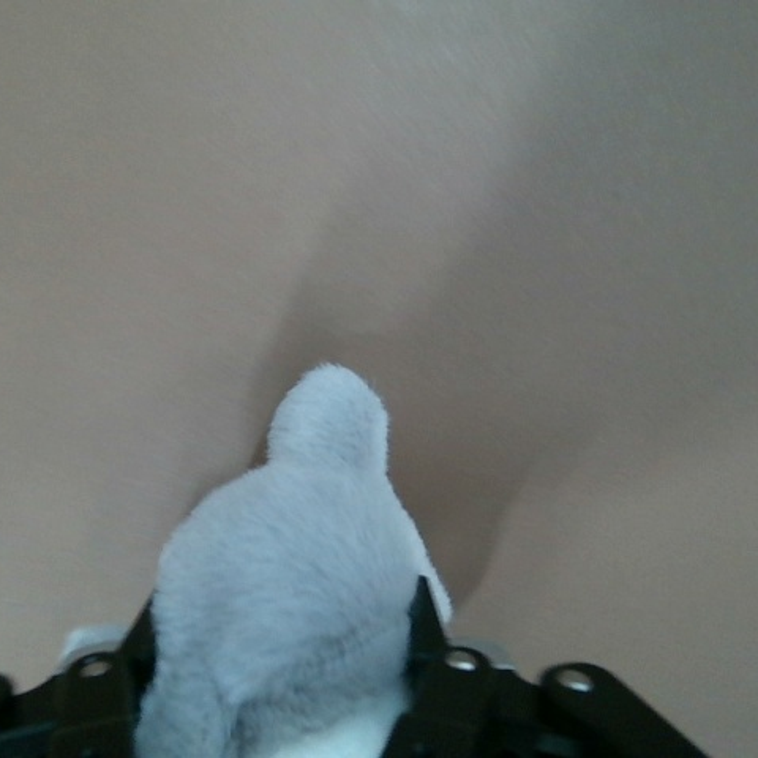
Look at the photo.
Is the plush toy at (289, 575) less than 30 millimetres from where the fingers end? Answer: No
